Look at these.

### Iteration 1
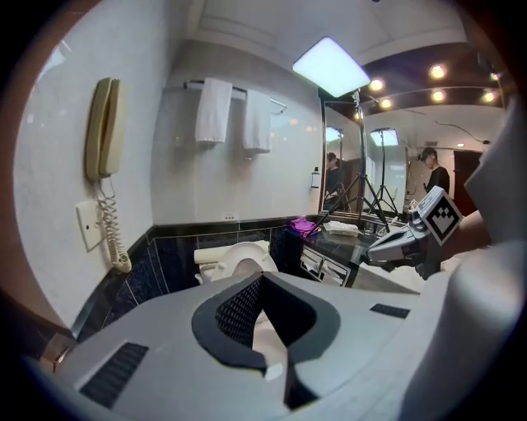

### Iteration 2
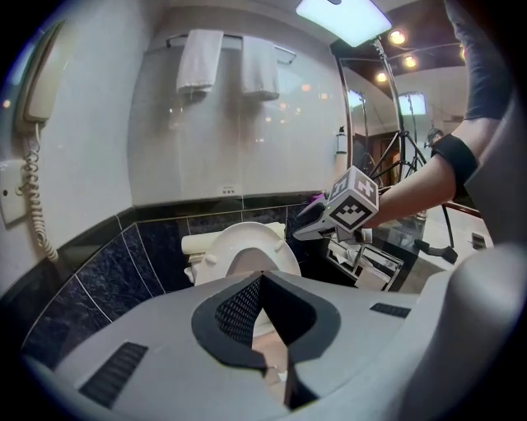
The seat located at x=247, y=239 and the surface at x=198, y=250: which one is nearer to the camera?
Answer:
The seat located at x=247, y=239
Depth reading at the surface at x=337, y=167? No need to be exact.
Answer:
Around 69cm
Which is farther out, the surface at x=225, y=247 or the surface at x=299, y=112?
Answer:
The surface at x=299, y=112
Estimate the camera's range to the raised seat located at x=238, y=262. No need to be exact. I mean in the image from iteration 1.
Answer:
Around 52cm
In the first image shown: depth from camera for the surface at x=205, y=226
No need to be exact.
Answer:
Around 64cm
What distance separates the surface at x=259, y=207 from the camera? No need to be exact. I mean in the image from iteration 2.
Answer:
Around 57cm
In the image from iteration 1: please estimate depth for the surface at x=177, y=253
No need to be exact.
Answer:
Around 59cm
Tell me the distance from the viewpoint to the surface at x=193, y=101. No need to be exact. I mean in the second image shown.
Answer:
Around 36cm
